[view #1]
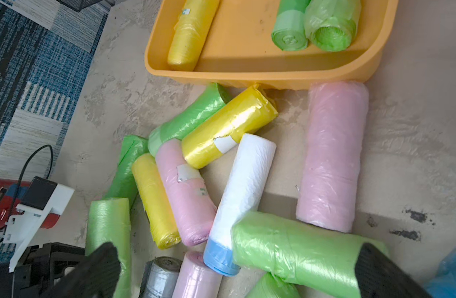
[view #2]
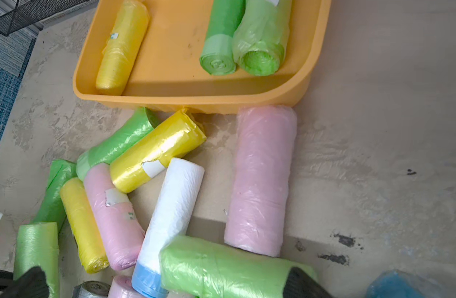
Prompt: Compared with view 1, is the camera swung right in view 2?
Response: yes

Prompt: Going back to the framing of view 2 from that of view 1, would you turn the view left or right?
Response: right

